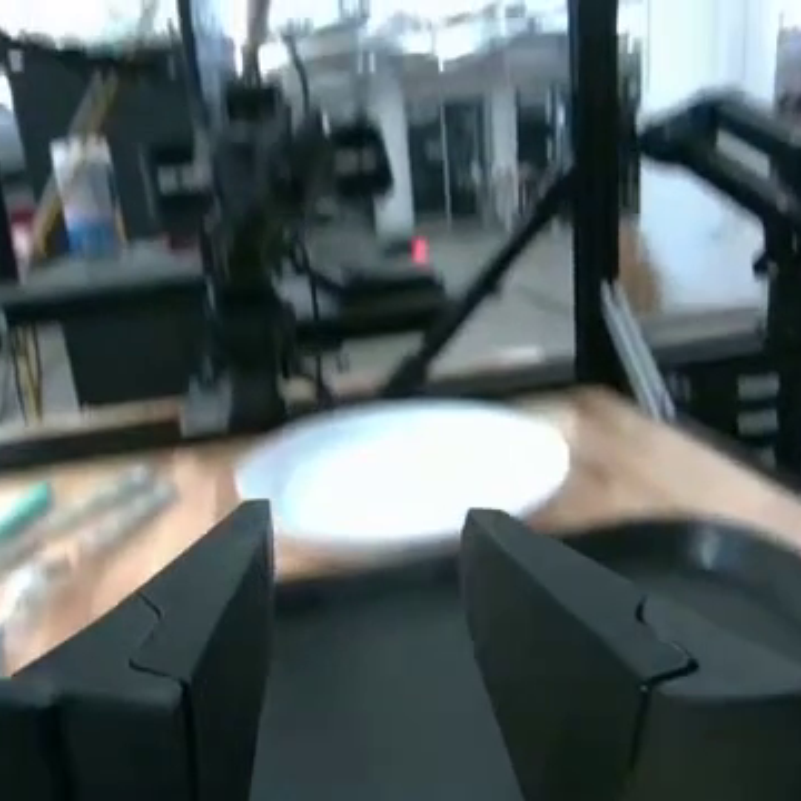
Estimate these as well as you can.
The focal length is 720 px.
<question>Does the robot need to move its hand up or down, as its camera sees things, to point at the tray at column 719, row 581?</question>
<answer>down</answer>
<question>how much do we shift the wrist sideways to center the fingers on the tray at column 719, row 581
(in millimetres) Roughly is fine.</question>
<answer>224 right</answer>
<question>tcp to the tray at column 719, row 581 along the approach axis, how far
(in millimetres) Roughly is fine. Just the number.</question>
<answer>249</answer>
